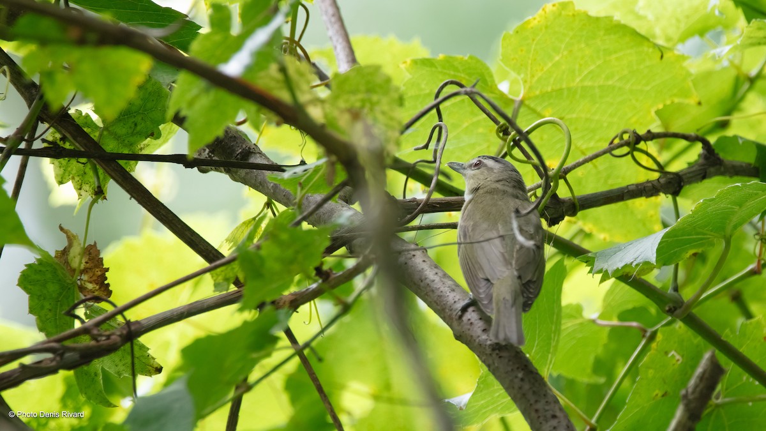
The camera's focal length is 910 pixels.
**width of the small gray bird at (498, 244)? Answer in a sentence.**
A grasp on the small gray bird at (498, 244) requires a jaw opening of about 55 millimetres.

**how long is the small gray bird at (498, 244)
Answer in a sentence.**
The physical length of the small gray bird at (498, 244) comes to roughly 124 millimetres.

